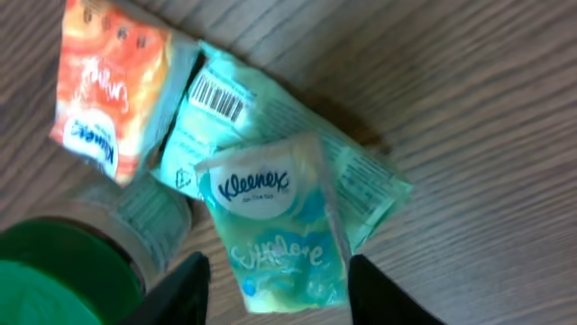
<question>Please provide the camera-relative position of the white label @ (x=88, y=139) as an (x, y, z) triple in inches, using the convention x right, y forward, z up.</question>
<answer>-3.7, 5.5, 0.4</answer>
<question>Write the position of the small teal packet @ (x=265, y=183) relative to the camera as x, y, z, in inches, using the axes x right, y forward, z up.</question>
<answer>-0.3, 4.4, -0.3</answer>
